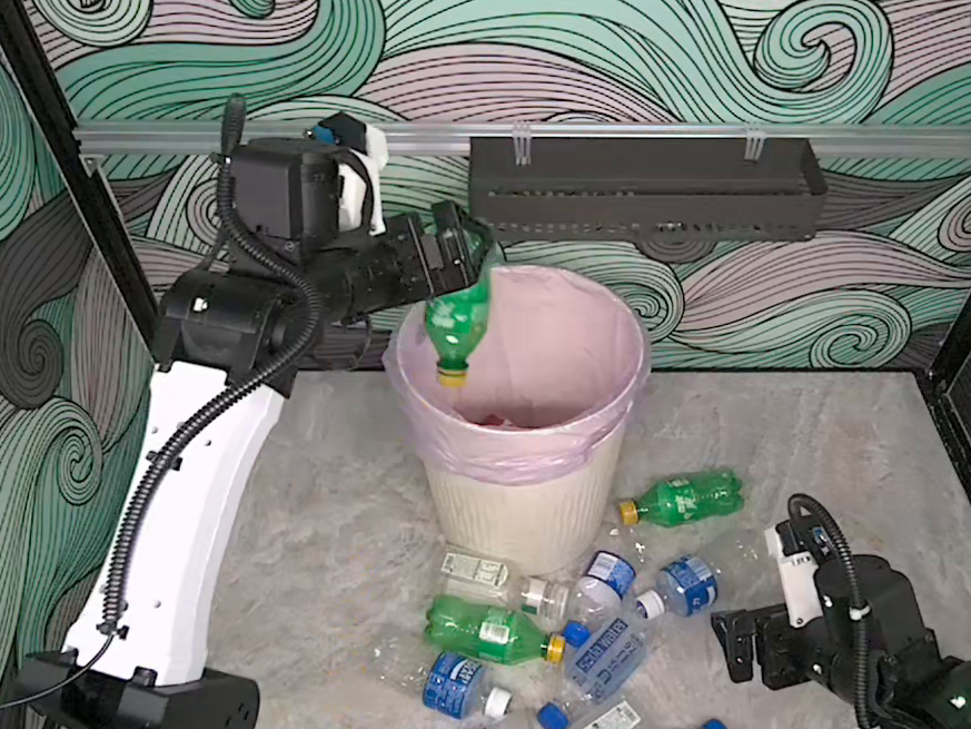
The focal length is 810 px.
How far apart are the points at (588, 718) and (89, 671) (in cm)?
53.1
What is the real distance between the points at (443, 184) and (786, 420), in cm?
59.0
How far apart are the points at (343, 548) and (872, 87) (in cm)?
84.5
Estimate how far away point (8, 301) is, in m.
0.885
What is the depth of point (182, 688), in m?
0.458
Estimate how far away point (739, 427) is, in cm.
117.9
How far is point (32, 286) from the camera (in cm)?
93.0
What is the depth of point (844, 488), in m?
1.105
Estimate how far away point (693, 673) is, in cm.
92.6
